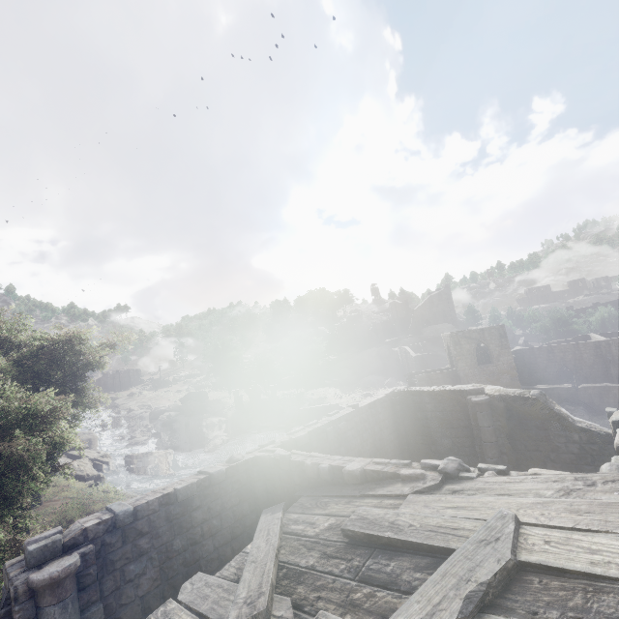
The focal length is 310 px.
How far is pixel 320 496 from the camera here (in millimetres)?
8062

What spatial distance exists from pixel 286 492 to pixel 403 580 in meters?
5.77

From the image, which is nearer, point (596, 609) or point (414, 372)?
point (596, 609)

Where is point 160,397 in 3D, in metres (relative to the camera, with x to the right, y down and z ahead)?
(-36.06, 21.36, 74.69)

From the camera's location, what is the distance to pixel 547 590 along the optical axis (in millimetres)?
3389

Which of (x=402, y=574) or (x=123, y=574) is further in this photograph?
(x=123, y=574)

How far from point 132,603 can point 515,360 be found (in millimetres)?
51274

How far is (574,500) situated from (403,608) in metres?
2.87

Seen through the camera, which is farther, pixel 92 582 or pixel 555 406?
pixel 555 406

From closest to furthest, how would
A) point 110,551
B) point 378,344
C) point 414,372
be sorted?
point 110,551
point 414,372
point 378,344

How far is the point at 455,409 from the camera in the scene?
15320mm

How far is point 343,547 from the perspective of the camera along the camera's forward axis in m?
5.60

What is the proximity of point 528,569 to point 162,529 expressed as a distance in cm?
808

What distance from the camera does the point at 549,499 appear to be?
4.63 metres

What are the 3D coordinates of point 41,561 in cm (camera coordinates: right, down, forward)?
(-541, 508, 624)

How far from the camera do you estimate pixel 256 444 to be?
146ft

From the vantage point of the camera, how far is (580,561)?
137 inches

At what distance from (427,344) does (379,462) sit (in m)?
61.8

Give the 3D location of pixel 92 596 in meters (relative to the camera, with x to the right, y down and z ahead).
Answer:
(-4.55, 6.02, 6.49)

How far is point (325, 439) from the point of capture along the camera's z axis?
12805 millimetres

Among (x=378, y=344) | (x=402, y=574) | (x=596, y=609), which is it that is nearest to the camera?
(x=596, y=609)

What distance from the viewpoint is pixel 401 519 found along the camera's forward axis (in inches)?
211

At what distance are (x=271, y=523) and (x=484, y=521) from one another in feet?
16.1
